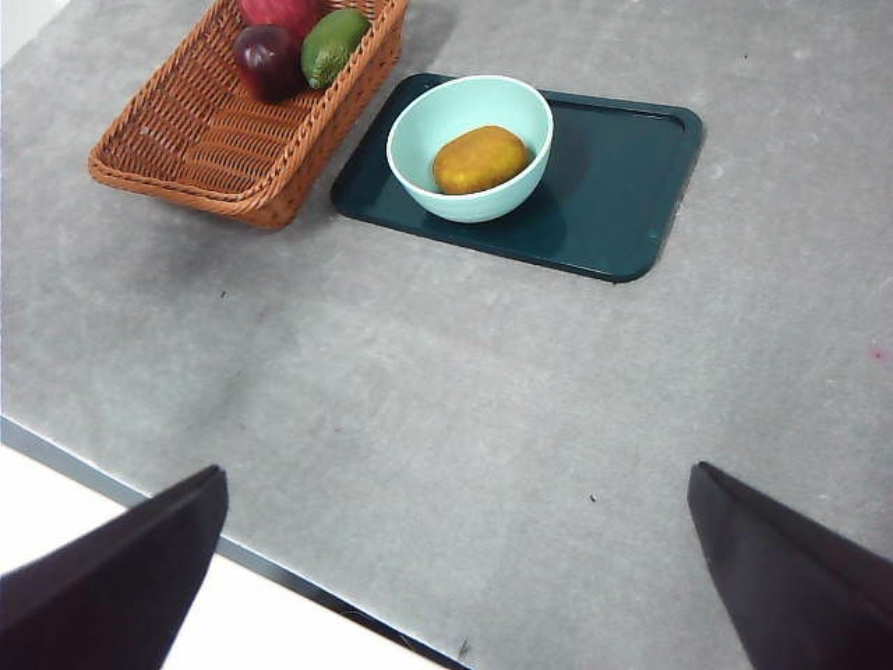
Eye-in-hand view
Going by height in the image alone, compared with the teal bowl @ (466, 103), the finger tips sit lower.
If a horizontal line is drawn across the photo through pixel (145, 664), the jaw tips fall above it.
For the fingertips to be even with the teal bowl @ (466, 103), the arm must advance 0.41 m.
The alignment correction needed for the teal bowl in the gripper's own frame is 0.01 m right and 0.06 m up.
